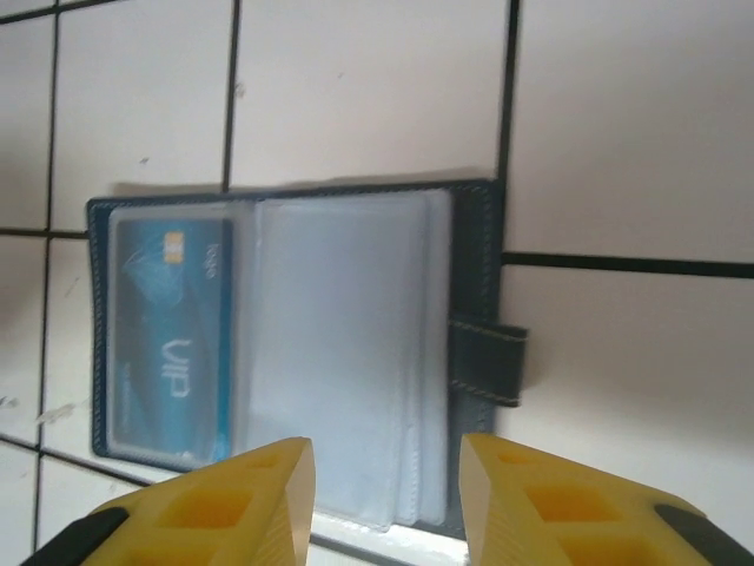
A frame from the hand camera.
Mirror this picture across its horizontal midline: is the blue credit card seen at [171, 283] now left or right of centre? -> left
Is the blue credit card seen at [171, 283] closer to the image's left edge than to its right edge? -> yes
